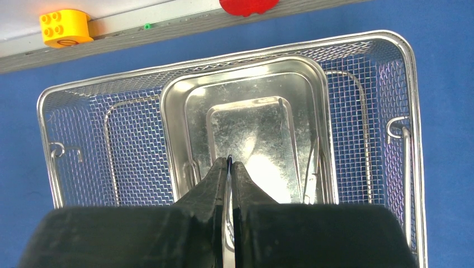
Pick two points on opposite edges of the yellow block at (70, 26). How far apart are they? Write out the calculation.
Physical span ≈ 5.5 cm
Endpoints: (42, 32), (87, 23)
Apparent span = sqrt((87 - 42)^2 + (32 - 23)^2) = 46 px
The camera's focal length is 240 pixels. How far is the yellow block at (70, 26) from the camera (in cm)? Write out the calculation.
Depth = focal length * physical span / apparent span = 240 * 5.5 / 46 = 28.7 cm
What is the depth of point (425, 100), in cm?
23.2
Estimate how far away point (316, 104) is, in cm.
24.7
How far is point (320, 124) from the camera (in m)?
0.24
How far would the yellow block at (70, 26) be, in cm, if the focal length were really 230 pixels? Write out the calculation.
Depth = focal length * physical span / apparent span = 230 * 5.5 / 46 = 27.5 cm
